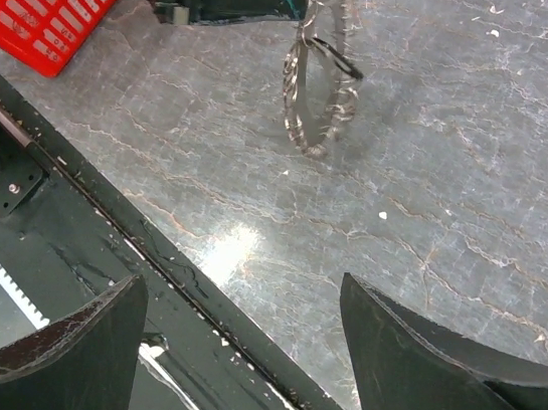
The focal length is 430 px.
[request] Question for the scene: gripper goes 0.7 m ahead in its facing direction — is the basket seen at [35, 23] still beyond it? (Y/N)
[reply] N
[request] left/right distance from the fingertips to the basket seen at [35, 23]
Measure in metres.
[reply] left 0.205 m
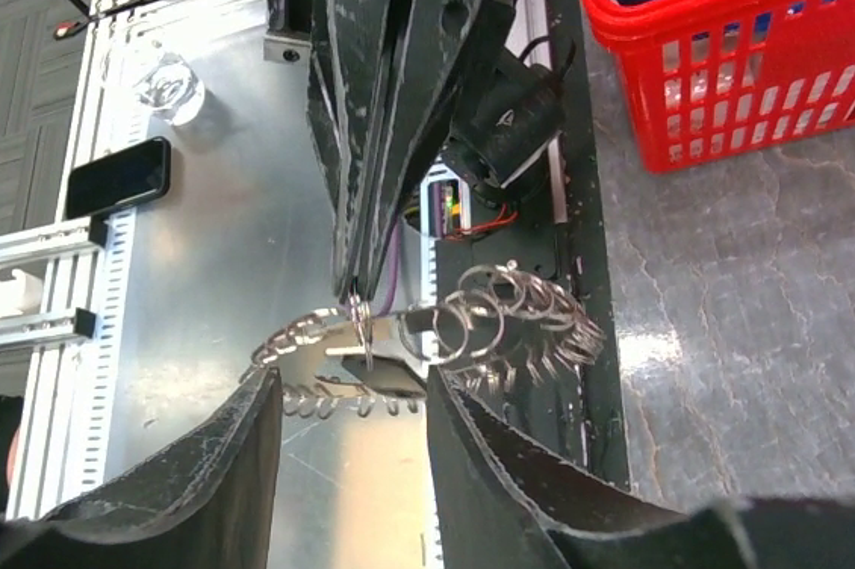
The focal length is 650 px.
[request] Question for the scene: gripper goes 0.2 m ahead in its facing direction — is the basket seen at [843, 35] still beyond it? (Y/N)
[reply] Y
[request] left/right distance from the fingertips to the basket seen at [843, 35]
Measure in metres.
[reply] right 0.277 m
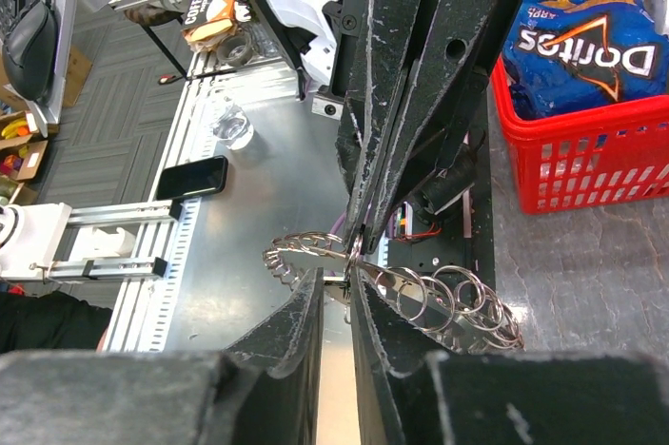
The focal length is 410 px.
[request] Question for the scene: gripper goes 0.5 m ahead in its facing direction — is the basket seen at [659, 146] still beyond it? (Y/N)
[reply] N
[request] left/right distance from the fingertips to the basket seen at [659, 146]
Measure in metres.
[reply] right 0.301 m
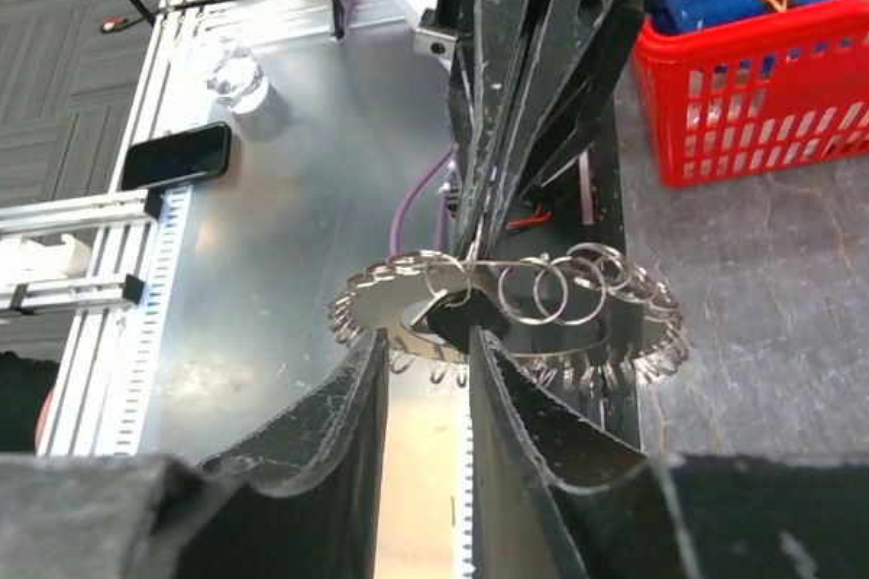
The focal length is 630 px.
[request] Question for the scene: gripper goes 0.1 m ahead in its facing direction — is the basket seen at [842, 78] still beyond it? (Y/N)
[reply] Y
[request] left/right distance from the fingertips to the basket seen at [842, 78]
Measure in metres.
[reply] right 0.289 m
